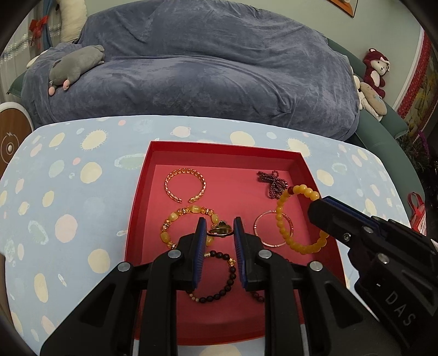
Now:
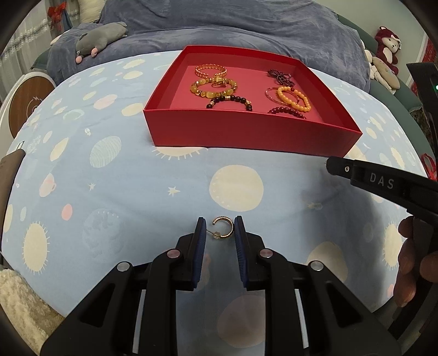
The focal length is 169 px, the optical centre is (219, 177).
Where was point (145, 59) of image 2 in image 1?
[107, 131]
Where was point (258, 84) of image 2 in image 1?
[245, 209]
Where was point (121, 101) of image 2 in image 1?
[83, 237]
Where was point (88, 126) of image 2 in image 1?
[60, 270]
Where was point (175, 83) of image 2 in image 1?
[140, 231]
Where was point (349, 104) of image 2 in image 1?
[346, 194]
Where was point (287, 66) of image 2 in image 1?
[281, 161]
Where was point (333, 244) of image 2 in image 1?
out of view
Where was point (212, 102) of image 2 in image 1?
hidden
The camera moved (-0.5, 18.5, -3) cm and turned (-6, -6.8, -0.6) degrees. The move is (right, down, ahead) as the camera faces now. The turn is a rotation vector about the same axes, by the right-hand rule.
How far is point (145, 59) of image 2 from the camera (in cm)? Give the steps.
Same point in image 1: (107, 131)
Lens distortion: too large to triangulate
Depth by eye ≈ 33.7 cm
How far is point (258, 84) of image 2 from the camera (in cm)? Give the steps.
Same point in image 1: (245, 209)
Lens distortion: too large to triangulate
Depth by eye ≈ 26.1 cm
